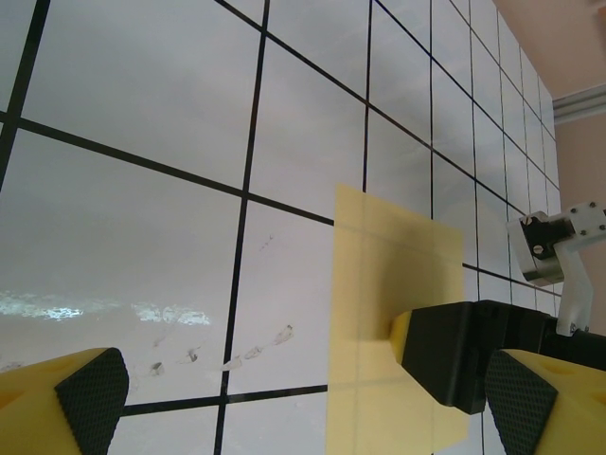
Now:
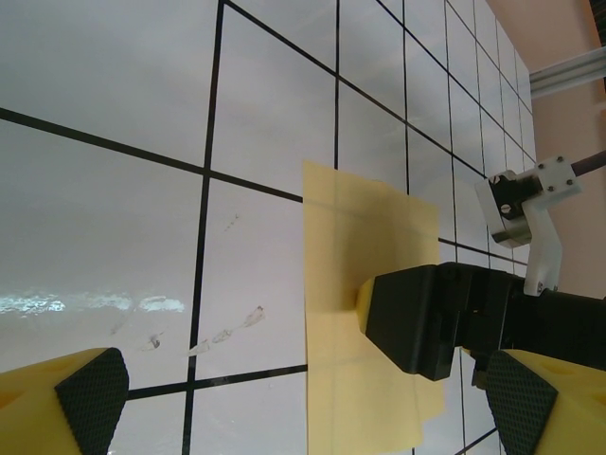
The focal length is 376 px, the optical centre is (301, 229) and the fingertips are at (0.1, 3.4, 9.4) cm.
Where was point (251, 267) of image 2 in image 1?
[282, 287]
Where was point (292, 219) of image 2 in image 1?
[323, 241]
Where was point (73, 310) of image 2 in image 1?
[120, 322]
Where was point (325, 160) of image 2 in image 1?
[355, 184]
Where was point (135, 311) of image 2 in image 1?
[176, 325]
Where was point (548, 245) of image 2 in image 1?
[580, 286]
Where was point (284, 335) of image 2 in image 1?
[309, 354]
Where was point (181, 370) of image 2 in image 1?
[215, 384]
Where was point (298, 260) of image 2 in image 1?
[327, 281]
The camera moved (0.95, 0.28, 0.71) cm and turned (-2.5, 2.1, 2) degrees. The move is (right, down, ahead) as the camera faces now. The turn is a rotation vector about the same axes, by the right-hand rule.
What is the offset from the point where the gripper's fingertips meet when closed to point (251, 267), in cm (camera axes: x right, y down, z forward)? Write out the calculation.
Match in image 1: (282, 287)
Lens distortion: small
Without the rotation = (282, 287) rotated by (2.5, -2.1, -2) degrees = (270, 271)
Shift in x = 270 − 251 = 19 px
Pixels from centre = 270 − 301 = -31 px
Depth = (focal length × move right − pixels from centre × move ahead) ÷ shift = (376 × 0.95 − (-31) × 0.71) ÷ 19 = (357.2 − (-22.01)) ÷ 19 = 379.21 ÷ 19 = 20.0 cm
Right of the camera = (x − centre x) × depth ÷ focal length = (251 − 301) × 20.0 ÷ 376 = -2.7 cm
Down from the camera = (y − centre y) × depth ÷ focal length = (267 − 229) × 20.0 ÷ 376 = 2.0 cm
Offset = (right, down, depth) − fingertips = (-2.7, 2.0, 20.0) − (0.1, 3.4, 9.4) = (-2.8, -1.4, 10.6) cm
Would closing now pinch that exact spot? no
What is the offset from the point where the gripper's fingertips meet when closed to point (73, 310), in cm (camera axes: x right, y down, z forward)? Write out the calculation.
Match in image 1: (120, 322)
Lens distortion: small
Without the rotation = (120, 322) rotated by (2.5, -2.1, -2) degrees = (108, 313)
Shift in x = 108 − 73 = 35 px
Pixels from centre = 108 − 301 = -193 px
Depth = (focal length × move right − pixels from centre × move ahead) ÷ shift = (376 × 0.95 − (-193) × 0.71) ÷ 35 = (357.2 − (-137.03)) ÷ 35 = 494.23 ÷ 35 = 14.1 cm
Right of the camera ≈ -8.7 cm
Down from the camera ≈ 3.1 cm
Offset = (right, down, depth) − fingertips = (-8.7, 3.1, 14.1) − (0.1, 3.4, 9.4) = (-8.8, -0.3, 4.7) cm
Would closing now pinch that exact spot? no
